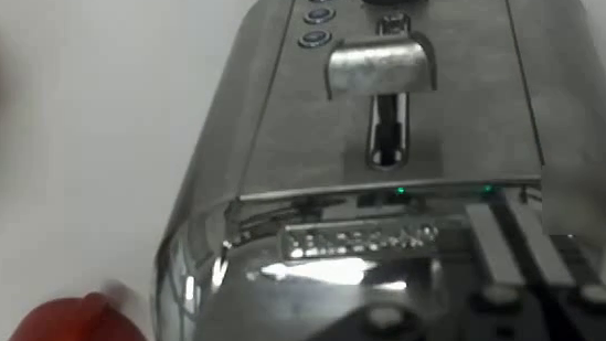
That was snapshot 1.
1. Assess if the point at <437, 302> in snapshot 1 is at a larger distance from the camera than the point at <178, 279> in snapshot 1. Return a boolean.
False
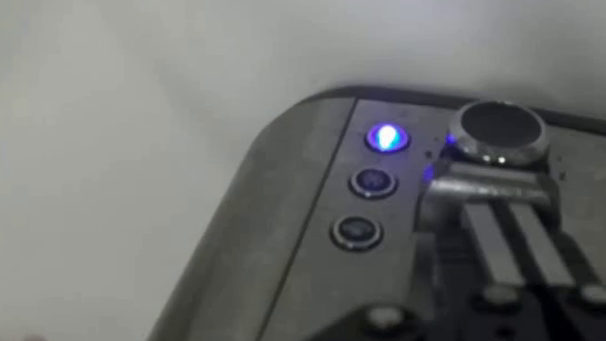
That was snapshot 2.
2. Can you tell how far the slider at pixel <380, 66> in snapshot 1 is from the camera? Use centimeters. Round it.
Approximately 22 cm.
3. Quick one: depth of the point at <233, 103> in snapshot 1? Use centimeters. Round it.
It's 26 cm away.
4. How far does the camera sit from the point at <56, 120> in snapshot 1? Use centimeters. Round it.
Around 42 cm.
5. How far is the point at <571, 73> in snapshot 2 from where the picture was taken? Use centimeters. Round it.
That's 23 cm.
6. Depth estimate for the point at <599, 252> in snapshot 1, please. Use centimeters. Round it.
Somewhere near 19 cm.
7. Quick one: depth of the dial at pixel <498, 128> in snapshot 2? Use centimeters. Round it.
Looks like 18 cm.
